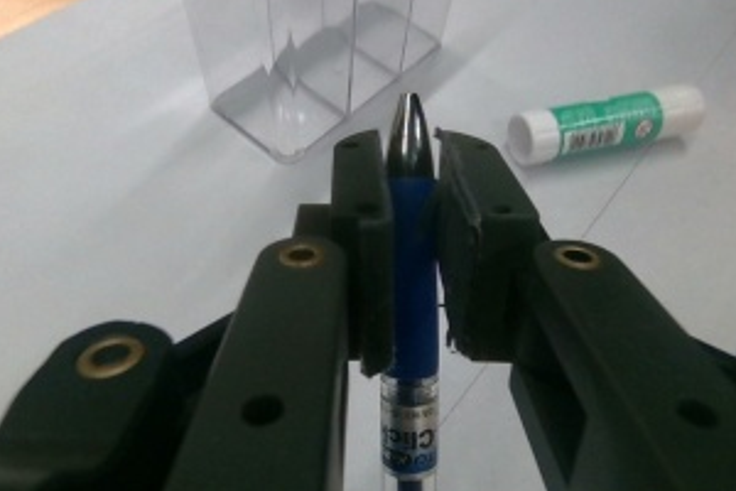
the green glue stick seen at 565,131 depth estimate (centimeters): 24.5
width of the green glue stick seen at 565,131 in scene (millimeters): 23
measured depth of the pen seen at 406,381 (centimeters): 9.1
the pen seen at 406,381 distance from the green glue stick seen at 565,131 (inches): 7.4
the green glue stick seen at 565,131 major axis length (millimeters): 98
